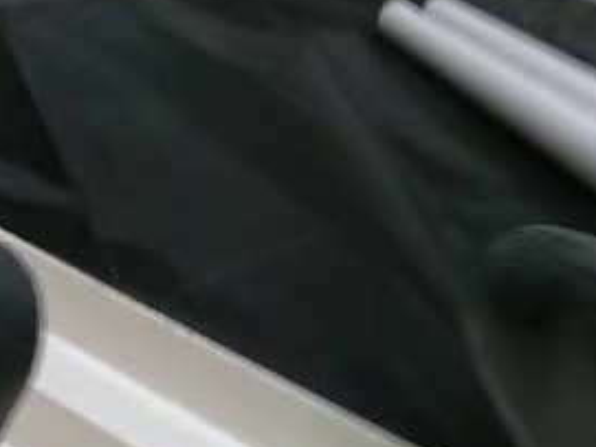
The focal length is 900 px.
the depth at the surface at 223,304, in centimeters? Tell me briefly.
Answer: From the lens, the surface at 223,304 is about 36.0 cm away.
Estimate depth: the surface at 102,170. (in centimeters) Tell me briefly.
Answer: The camera sees the surface at 102,170 at a depth of 41.7 cm.
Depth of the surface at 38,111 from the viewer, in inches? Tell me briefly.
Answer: Measured from the camera, the surface at 38,111 is 17.6 in away.
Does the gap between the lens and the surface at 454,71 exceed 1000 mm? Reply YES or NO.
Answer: NO
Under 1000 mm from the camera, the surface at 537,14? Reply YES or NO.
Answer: YES
